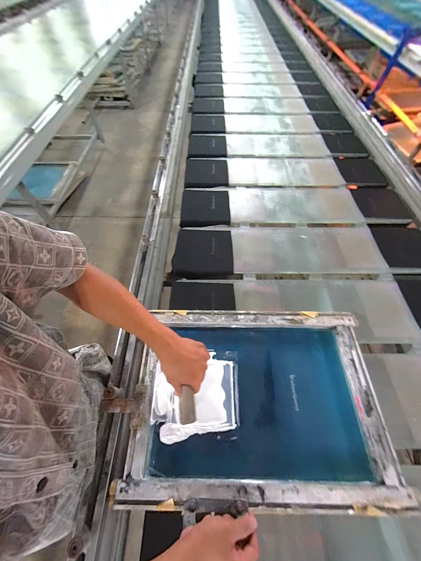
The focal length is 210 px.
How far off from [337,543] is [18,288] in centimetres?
65.1

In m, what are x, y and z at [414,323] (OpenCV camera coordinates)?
(0.553, 0.117, 0.571)

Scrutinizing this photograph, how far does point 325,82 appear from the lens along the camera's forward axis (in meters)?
1.326

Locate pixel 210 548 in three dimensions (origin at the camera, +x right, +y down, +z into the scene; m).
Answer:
(-0.001, 0.398, 0.313)

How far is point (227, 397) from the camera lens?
1.626 ft

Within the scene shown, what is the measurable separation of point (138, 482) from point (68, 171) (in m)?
1.902

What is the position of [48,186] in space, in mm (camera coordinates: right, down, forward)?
(-1099, -637, 1425)

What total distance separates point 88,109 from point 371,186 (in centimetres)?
238.4

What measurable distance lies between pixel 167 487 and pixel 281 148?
4.341ft

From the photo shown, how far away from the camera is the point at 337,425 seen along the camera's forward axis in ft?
1.494

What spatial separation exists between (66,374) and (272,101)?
5.568 feet

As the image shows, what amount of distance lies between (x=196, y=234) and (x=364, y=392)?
2.116 feet

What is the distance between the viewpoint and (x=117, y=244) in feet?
5.218

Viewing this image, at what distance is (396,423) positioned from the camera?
1.533ft

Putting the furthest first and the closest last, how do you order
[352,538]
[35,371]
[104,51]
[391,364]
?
[104,51], [391,364], [352,538], [35,371]

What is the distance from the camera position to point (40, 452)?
9.38 inches

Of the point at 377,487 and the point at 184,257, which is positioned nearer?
the point at 377,487

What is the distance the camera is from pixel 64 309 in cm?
128.1

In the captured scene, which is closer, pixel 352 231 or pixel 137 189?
pixel 352 231

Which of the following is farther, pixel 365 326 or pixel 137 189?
pixel 137 189

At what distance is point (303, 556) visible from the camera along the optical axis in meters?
0.369

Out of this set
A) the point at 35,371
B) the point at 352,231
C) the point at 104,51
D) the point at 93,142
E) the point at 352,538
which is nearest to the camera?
the point at 35,371

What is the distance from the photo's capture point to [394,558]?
14.19 inches
